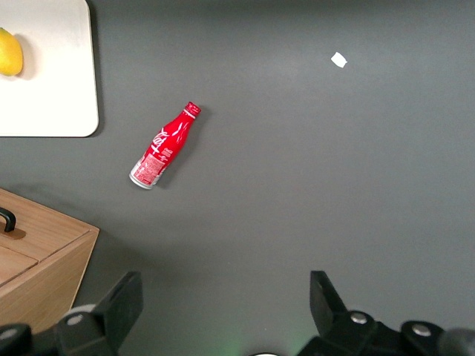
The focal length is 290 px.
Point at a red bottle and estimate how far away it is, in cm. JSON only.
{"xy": [167, 144], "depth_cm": 52.6}
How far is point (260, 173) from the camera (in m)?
0.593
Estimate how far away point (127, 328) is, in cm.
12.2
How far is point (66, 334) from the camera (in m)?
0.089
